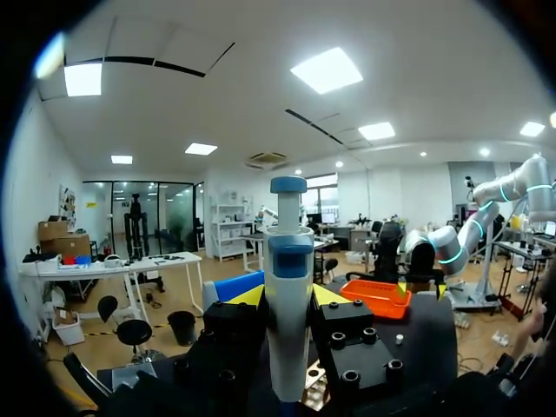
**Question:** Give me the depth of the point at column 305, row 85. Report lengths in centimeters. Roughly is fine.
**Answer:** About 176 centimeters.

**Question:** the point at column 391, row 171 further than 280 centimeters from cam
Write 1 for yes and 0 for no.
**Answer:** 1

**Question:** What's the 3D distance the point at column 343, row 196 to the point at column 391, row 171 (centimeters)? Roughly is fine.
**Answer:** About 171 centimeters.

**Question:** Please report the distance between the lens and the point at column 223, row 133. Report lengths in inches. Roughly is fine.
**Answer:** About 114 inches.

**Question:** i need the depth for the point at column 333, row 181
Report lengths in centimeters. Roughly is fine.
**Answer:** About 580 centimeters.

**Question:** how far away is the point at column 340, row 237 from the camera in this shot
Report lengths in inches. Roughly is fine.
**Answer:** About 212 inches.

